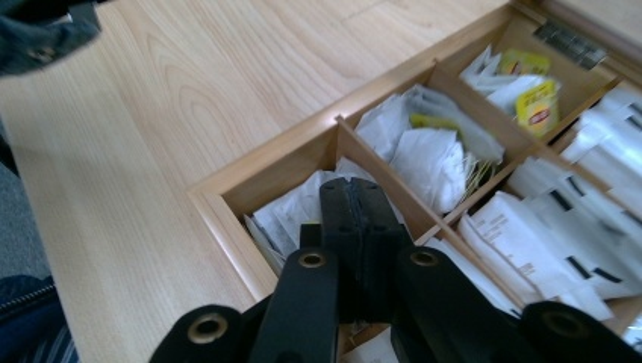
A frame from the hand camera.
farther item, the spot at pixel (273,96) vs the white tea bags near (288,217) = spot at pixel (273,96)
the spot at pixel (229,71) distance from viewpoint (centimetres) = 27.8
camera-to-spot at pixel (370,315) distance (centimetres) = 8.1
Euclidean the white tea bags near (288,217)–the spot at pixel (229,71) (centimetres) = 17.3
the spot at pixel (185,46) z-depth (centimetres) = 29.3
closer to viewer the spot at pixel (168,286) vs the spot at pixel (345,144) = spot at pixel (345,144)
